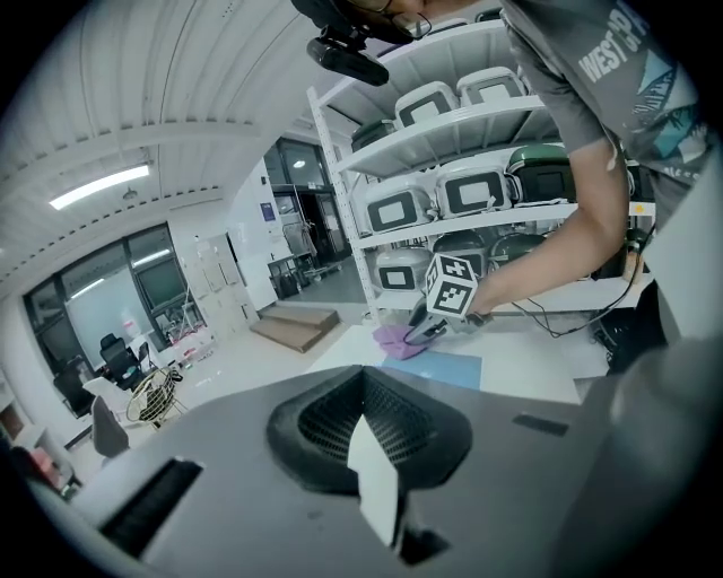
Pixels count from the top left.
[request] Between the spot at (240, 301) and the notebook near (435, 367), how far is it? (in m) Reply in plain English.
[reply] 3.49 m or so.
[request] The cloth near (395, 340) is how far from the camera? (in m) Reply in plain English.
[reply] 0.36 m or so.
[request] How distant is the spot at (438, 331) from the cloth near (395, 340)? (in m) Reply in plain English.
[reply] roughly 0.10 m
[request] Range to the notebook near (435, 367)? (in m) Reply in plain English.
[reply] The camera is 0.32 m from the notebook near (435, 367).
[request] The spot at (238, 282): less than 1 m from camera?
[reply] No.
